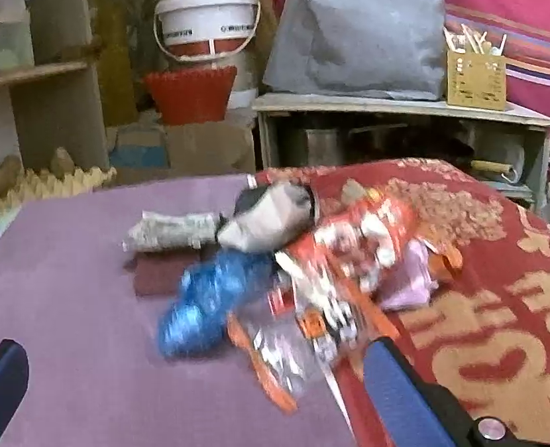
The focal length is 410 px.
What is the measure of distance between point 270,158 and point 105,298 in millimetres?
718

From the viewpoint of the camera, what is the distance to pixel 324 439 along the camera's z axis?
199 millimetres

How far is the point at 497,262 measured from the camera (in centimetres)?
35.9

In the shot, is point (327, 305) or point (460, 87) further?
point (460, 87)

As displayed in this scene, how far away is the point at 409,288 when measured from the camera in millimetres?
300

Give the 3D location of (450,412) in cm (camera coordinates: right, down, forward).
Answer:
(4.1, 4.1, 7.8)

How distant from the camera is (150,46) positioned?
1.110m

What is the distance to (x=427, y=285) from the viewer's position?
30.0cm

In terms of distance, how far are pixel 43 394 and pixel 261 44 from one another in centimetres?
113.2

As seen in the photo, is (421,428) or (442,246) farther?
(442,246)

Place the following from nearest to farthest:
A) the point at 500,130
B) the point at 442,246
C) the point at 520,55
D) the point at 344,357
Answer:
1. the point at 344,357
2. the point at 442,246
3. the point at 500,130
4. the point at 520,55

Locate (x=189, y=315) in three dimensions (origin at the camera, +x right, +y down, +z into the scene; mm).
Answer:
(-53, 58, 251)

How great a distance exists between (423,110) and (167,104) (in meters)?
0.594

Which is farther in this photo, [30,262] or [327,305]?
[30,262]

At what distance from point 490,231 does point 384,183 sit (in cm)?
18.9

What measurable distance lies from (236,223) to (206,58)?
2.826 feet

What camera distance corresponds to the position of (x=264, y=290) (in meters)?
0.259

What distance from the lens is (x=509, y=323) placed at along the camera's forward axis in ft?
0.902

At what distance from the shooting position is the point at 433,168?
614 mm

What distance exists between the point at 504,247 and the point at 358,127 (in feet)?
2.474

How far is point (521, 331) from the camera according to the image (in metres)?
0.264

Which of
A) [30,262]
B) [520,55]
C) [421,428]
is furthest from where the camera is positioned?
[520,55]

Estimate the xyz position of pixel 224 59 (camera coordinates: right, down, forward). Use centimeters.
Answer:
(-12.4, -45.1, 105.8)
